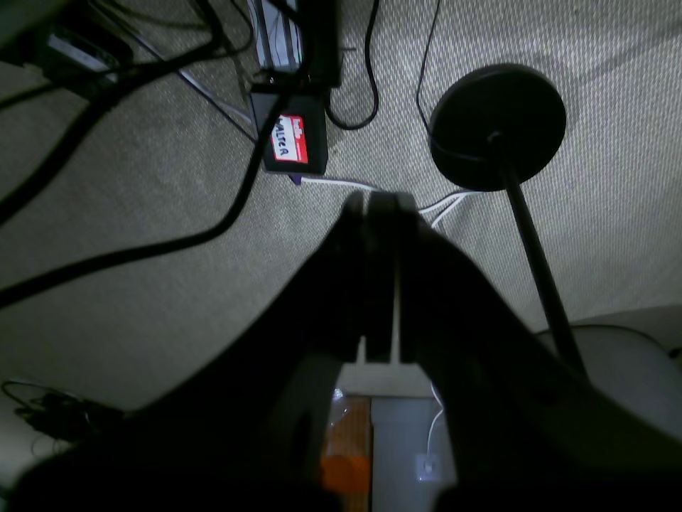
Q: What's the difference between how far the point at x=653, y=302 is and how far the point at x=481, y=42 is from the camera? I need it in cm.
A: 37.6 centimetres
Q: What is the distance between the camera and the point at x=447, y=24? I need it in cm.
A: 52.8 centimetres
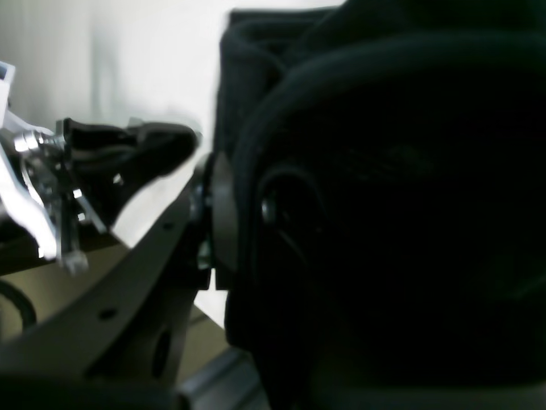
Q: What's the difference between how far the point at x=47, y=45 is and how far the point at x=22, y=159 is from the camera? I need it in cm.
A: 14.2 centimetres
Q: What is the distance between the camera and the point at x=190, y=106? I need it in cm.
A: 25.9 centimetres
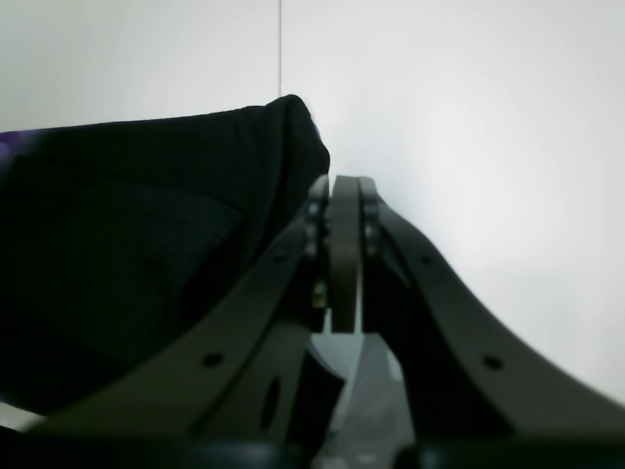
Q: What's the difference between how far the point at x=202, y=83 is and how far the point at x=557, y=85 is from the camera? I need it in cm.
A: 6.5 centimetres
Q: What is the distance between the camera and the point at x=290, y=240? I need it in cm.
A: 9.3 centimetres
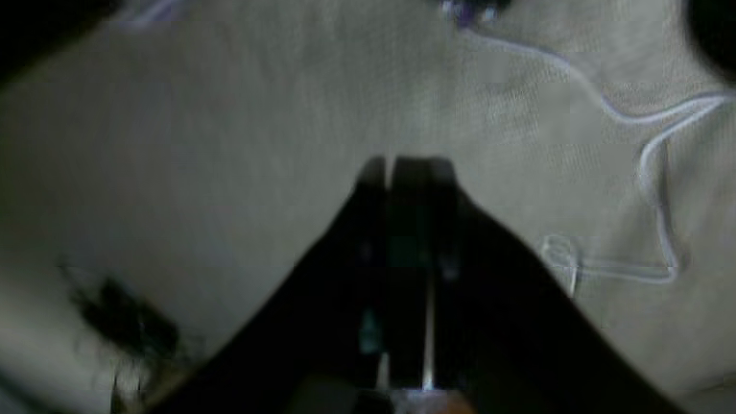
Q: What's the difference between how far the point at x=646, y=116 is and how far the point at x=640, y=397 is from the camera? I need it in cm.
A: 15.8 centimetres
Q: What is the distance between the camera and the point at x=635, y=400? I need it in cm.
A: 5.7 centimetres
